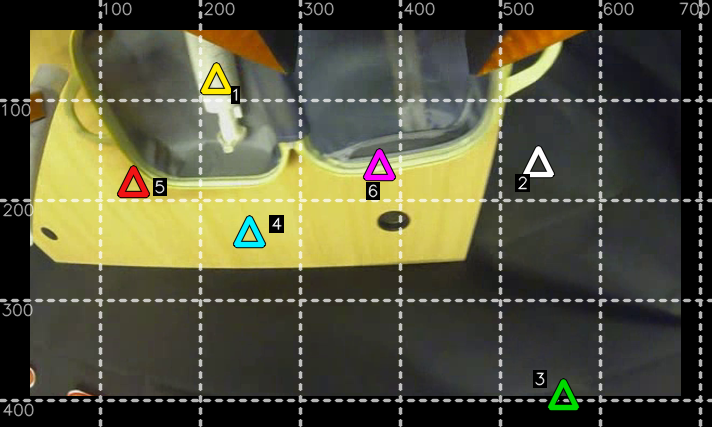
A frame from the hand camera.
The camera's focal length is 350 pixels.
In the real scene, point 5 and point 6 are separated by 0.462 m, point to point.
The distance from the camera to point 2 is 0.694 m.
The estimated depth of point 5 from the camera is 0.546 m.
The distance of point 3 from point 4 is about 0.632 m.
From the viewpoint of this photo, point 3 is 0.390 m away.
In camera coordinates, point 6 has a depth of 0.407 m.
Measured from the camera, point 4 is 0.636 m away.
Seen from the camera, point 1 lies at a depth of 0.330 m.
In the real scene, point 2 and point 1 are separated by 0.672 m, point to point.
